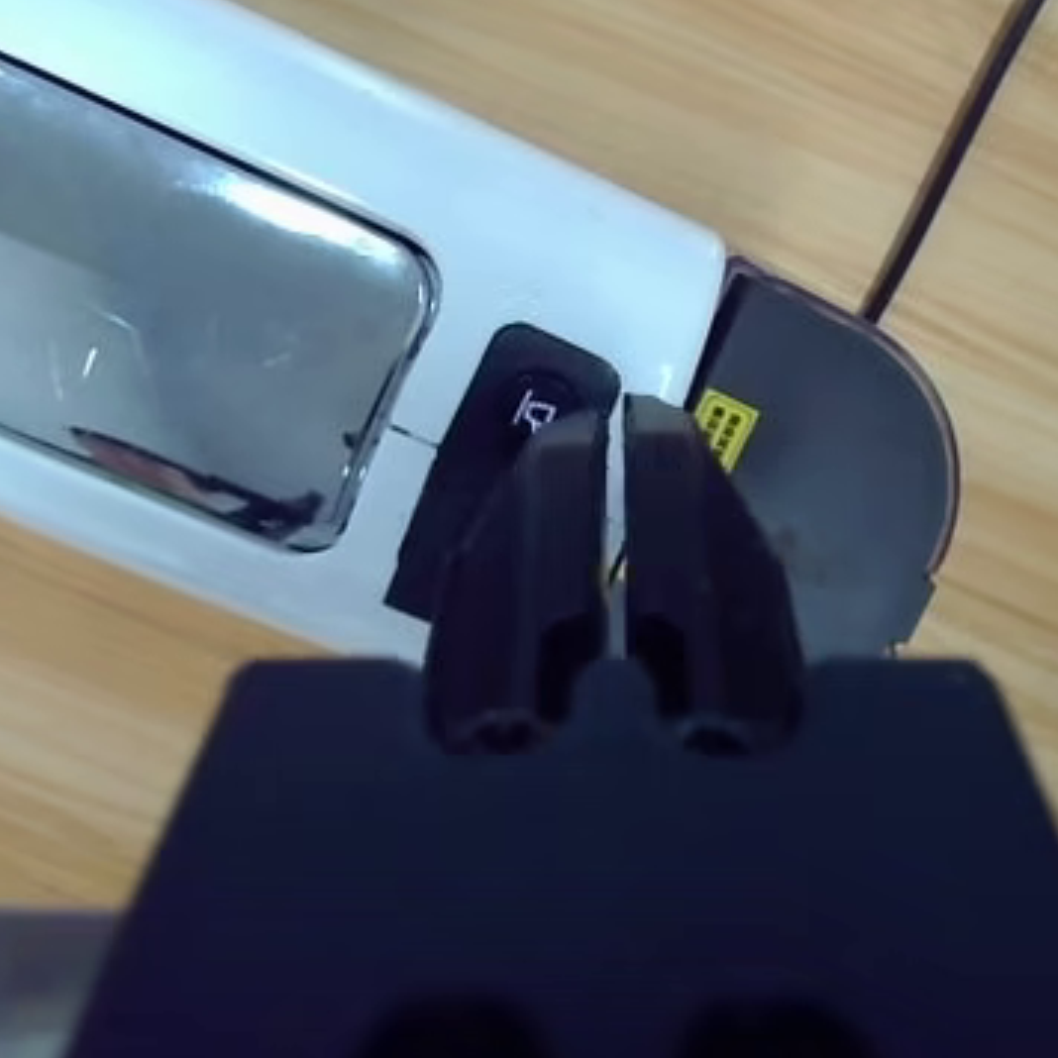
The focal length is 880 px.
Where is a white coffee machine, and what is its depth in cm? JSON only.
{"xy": [28, 245], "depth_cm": 12.4}
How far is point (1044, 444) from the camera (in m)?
0.361
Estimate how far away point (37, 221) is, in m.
0.124
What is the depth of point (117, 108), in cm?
12.6
